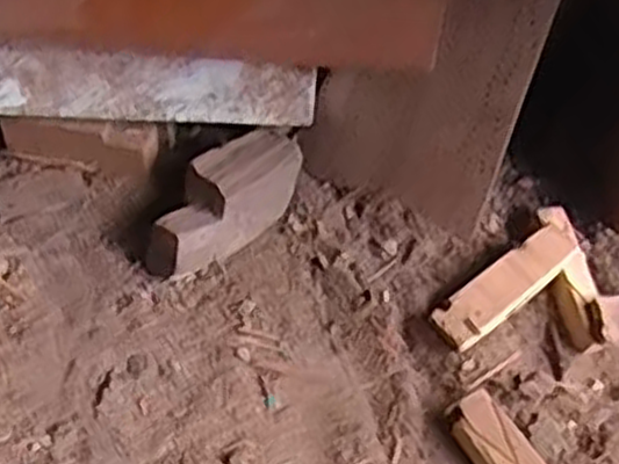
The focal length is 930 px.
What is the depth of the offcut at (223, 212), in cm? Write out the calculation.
Edges: (144, 258), (301, 153)
Actual span: about 15.9 cm
Span in the image = sqrt((301 - 144)^2 + (258 - 153)^2) = 189 px
Depth = focal length * actual span / span in the image = 930 * 15.9 / 189 = 78.2 cm
